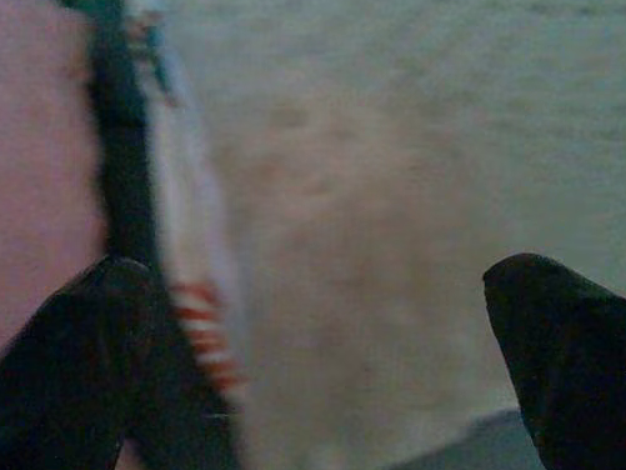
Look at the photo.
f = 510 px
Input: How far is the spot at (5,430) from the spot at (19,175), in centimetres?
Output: 15.2
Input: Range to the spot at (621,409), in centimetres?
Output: 6.6
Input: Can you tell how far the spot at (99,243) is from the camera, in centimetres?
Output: 17.3
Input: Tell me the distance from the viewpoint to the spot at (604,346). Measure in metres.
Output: 0.070
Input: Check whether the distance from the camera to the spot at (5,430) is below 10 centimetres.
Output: yes
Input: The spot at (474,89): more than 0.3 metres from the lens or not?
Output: no
